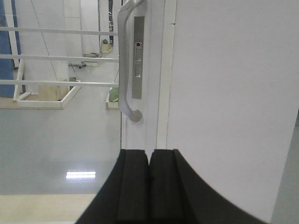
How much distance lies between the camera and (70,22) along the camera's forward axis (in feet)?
1.866

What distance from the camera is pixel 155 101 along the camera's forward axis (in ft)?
2.100

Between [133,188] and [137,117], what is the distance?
57.6 centimetres

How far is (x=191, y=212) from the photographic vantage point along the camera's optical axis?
0.230 ft

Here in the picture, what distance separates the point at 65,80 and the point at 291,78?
2.050ft

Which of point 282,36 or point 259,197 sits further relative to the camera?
point 259,197

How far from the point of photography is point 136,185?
0.086m

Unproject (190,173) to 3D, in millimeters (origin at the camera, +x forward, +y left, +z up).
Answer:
(94, -17, -28)

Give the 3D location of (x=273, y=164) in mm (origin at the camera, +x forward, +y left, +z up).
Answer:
(718, -383, -185)

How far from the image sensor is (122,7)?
52.6cm

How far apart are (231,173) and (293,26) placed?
457mm

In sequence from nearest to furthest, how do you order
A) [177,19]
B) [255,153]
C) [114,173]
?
1. [114,173]
2. [177,19]
3. [255,153]

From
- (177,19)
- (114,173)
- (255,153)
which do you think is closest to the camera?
(114,173)

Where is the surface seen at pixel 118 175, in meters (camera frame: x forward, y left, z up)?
(0.092, 0.012, -0.028)

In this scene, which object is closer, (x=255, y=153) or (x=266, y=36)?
(x=266, y=36)

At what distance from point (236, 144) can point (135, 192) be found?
0.684 m

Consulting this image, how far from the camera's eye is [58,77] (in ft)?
2.033

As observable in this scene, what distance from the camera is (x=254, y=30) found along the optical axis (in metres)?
0.615

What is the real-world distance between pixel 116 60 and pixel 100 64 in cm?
3.9

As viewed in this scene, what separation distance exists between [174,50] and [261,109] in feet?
1.007

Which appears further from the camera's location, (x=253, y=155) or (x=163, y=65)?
(x=253, y=155)

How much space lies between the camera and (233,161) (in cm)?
72.1

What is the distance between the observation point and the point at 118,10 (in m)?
0.540
